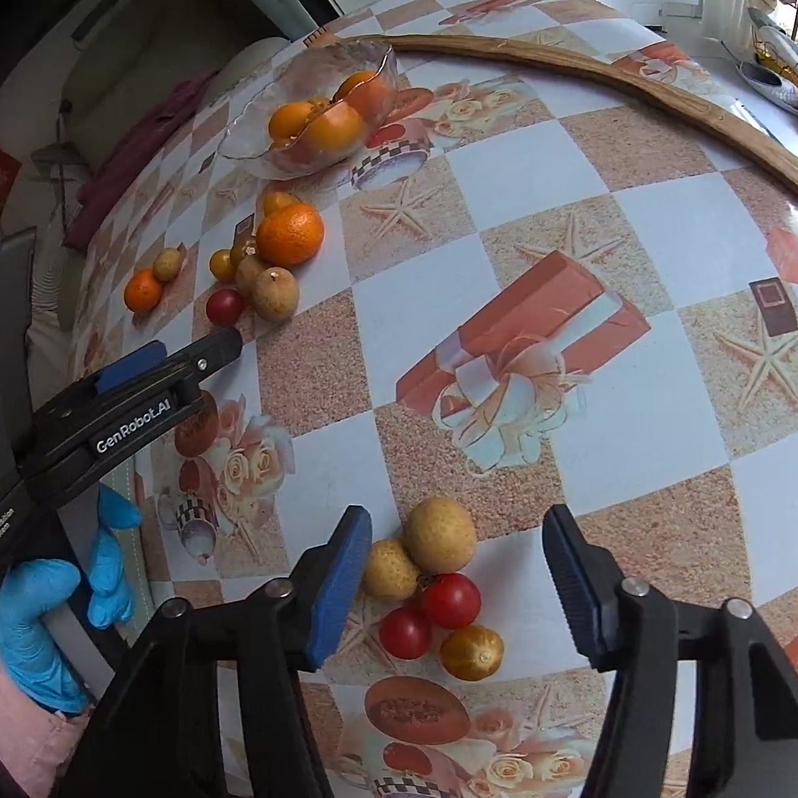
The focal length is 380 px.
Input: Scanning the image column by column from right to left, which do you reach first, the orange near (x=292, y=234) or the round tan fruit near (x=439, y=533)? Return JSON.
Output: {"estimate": "the round tan fruit"}
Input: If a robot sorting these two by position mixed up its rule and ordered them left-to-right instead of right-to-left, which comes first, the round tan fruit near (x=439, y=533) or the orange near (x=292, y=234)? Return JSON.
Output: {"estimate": "the orange"}
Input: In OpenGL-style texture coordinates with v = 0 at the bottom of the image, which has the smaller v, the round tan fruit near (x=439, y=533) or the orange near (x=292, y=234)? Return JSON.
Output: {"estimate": "the round tan fruit"}
